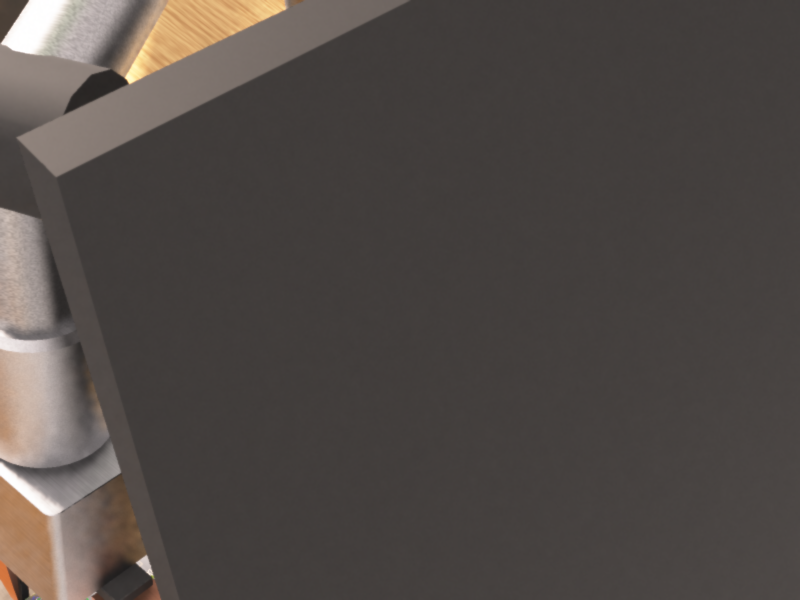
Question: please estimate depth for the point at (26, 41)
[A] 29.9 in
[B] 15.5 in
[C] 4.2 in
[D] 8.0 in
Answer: [B]

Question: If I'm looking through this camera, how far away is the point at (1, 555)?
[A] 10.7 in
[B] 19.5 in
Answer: [B]

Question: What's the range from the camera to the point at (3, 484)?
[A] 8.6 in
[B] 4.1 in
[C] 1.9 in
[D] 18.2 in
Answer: [D]

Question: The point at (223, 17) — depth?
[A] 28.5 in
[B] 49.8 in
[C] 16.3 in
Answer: [B]

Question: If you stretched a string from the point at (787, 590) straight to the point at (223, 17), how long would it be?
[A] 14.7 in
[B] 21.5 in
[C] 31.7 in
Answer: [C]

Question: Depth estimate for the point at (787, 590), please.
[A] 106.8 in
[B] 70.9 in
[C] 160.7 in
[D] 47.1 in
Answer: [D]

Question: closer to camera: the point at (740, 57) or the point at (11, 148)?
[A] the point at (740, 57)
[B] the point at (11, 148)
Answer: [B]

